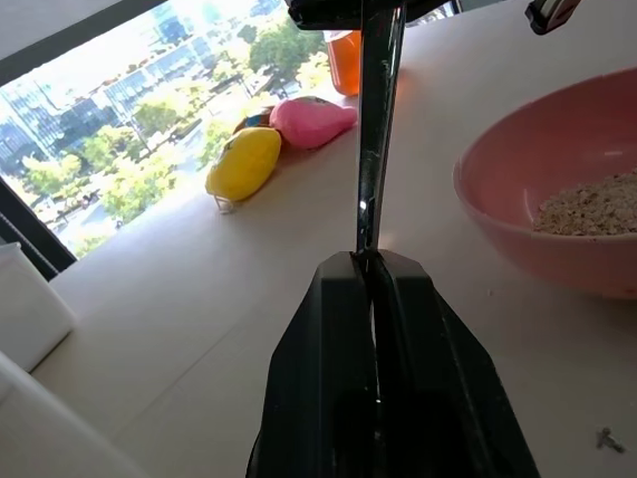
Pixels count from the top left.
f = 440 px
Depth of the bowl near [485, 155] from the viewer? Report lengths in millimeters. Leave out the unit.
231
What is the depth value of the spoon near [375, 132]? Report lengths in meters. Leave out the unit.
0.10
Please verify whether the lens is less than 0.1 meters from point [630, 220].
no
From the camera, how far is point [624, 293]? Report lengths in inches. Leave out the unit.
6
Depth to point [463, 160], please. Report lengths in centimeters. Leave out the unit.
22
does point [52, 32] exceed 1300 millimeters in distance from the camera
no
